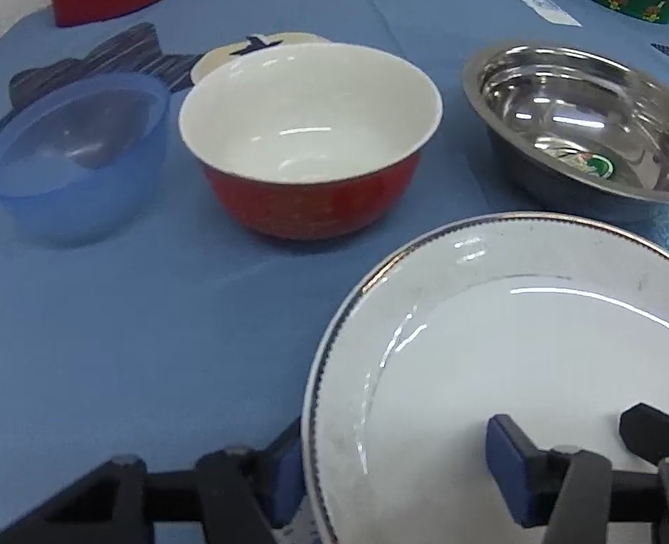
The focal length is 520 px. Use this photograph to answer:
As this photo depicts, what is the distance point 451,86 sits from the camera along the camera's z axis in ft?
1.031

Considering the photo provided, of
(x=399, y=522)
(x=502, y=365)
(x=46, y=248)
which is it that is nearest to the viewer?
(x=399, y=522)

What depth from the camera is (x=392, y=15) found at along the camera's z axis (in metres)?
0.398

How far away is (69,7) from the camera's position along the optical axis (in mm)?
416

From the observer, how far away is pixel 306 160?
0.248m

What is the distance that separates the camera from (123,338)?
194 millimetres

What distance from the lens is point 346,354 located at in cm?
15.1

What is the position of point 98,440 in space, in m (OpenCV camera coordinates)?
(-0.087, 0.058, 0.165)

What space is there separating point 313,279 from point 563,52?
0.643ft

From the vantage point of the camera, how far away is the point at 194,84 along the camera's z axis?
32.2 centimetres

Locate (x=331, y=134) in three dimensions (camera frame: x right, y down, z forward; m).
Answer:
(-0.003, -0.068, 0.250)

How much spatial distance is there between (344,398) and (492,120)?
0.136m

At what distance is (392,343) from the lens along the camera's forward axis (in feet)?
0.547

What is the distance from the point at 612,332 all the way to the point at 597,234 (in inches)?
1.51

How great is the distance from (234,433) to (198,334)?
0.145 feet

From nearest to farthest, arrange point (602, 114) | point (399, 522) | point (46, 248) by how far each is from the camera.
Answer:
point (399, 522) < point (46, 248) < point (602, 114)

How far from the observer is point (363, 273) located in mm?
212

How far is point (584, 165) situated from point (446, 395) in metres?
0.175

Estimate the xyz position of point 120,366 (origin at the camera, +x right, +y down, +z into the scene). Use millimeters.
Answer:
(-84, 35, 185)

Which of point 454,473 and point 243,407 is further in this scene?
point 243,407

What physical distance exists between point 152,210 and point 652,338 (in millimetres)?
228

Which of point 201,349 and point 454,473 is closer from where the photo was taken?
point 454,473

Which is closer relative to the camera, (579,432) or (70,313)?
(579,432)
